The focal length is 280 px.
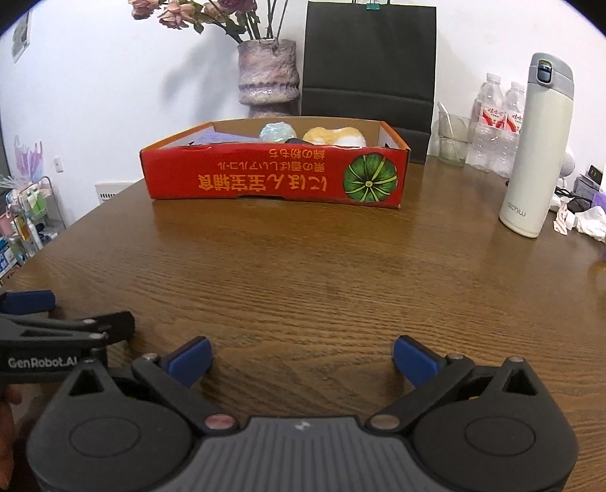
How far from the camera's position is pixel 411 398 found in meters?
0.06

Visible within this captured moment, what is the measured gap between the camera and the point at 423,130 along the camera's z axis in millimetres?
435

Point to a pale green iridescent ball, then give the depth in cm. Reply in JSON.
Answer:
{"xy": [278, 133], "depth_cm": 40.0}

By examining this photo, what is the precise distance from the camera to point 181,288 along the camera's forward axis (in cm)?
19.7

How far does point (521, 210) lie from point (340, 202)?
0.22 metres

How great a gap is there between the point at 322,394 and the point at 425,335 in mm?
76

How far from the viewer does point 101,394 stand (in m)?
0.06

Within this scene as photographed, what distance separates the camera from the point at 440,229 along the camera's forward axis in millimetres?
271

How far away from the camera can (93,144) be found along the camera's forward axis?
0.83 meters

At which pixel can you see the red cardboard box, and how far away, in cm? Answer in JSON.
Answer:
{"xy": [273, 182], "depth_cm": 29.7}

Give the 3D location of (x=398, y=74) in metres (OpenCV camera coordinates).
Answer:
(0.168, -0.353, 0.392)

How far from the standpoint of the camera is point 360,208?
0.984ft

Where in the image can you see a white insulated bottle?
(536, 151)

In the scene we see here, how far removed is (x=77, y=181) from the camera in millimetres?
980

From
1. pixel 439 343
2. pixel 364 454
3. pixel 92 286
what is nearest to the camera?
pixel 364 454

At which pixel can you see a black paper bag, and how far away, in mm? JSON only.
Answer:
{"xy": [369, 57], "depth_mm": 392}

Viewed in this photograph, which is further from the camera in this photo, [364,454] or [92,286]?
[92,286]

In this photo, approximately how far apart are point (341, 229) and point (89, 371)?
0.766 feet

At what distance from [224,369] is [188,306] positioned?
0.198 ft

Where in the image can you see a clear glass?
(453,140)

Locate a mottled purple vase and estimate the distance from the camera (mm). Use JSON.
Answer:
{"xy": [267, 74], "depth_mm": 448}

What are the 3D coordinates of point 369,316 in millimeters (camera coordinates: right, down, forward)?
(42, 29, 177)

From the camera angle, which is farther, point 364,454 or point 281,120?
point 281,120
